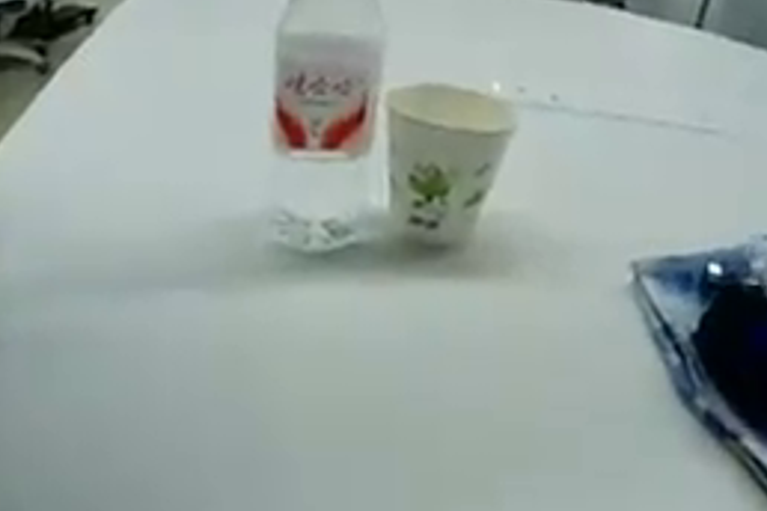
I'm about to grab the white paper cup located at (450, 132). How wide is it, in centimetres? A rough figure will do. about 6 centimetres
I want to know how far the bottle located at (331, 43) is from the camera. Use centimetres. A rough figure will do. about 27 centimetres
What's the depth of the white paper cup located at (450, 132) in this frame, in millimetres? about 314 millimetres
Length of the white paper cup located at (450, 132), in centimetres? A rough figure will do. about 9 centimetres
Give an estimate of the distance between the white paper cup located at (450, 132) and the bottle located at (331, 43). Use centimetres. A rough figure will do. about 8 centimetres
